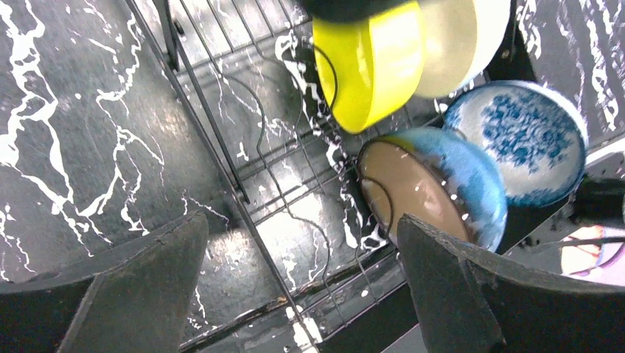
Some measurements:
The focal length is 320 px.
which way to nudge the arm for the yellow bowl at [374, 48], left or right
right
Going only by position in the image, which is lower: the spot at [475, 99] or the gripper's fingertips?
the gripper's fingertips
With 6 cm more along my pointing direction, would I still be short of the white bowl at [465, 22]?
yes
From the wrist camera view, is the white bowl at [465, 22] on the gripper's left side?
no
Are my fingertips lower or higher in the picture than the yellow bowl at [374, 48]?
lower
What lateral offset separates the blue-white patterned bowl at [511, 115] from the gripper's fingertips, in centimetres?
right 19.6 cm
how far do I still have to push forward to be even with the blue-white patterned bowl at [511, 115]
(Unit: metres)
0.156 m
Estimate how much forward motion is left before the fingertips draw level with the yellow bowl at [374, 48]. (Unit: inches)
3.4 in
